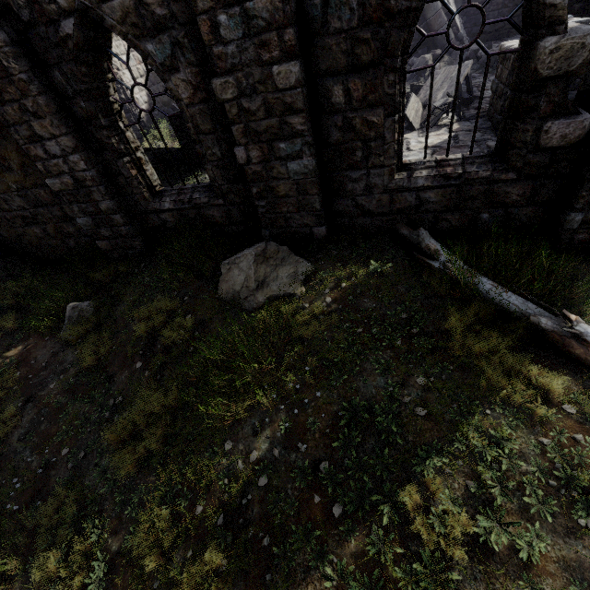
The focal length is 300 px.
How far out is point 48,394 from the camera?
5.68m

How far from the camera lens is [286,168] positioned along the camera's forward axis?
5.16m

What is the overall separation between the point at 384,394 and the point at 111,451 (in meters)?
3.87

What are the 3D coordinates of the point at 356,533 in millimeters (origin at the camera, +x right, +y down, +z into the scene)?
(585, 2274, 2814)

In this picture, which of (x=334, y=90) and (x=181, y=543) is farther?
(x=334, y=90)

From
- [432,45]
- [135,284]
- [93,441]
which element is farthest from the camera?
[432,45]

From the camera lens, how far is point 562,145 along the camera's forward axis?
14.3 feet

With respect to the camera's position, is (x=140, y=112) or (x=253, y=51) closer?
(x=253, y=51)

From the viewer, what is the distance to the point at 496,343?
3.68 m

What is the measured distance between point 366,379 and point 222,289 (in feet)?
10.4

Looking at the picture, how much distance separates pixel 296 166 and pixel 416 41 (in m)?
15.0

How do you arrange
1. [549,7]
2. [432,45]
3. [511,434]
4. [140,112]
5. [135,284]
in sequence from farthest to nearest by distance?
[432,45] > [135,284] > [140,112] > [549,7] > [511,434]

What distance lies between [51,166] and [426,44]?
17044 millimetres

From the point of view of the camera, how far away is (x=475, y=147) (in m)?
7.86

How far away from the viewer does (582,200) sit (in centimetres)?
461

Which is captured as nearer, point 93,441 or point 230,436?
point 230,436

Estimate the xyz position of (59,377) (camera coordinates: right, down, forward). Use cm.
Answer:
(-471, 165, 589)

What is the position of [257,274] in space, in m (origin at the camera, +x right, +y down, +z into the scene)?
(-0.68, -0.38, 5.35)

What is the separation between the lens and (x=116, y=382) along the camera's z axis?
17.5ft

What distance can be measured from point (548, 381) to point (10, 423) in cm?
823

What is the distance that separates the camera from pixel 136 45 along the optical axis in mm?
4613

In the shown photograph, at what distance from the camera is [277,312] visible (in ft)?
15.8

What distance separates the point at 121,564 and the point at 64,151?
6954mm
